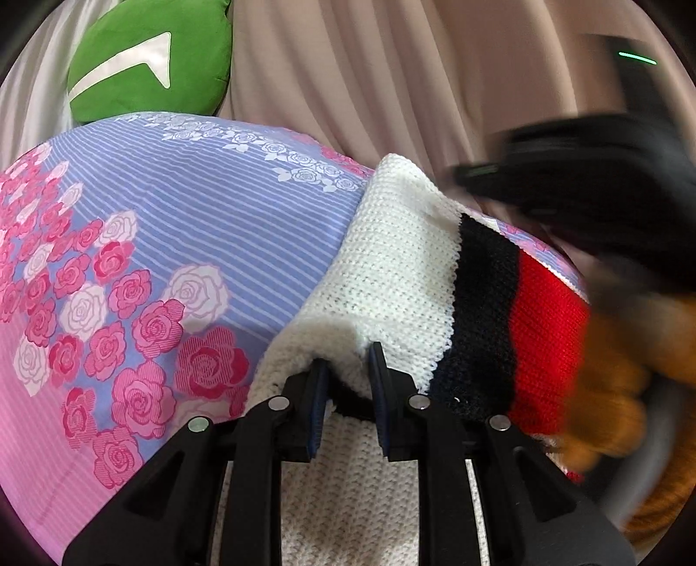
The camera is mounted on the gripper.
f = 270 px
the flowery sheet at (174, 227) distance from point (254, 319): 8 cm
distance between the knit sweater at (392, 270) and point (346, 383): 6 cm
the knit sweater at (392, 270) camera range: 14 cm
the flowery sheet at (174, 227) z distance from camera: 13 cm
point (254, 319) depth estimate: 12 cm
line length point (465, 132) to point (183, 271): 29 cm
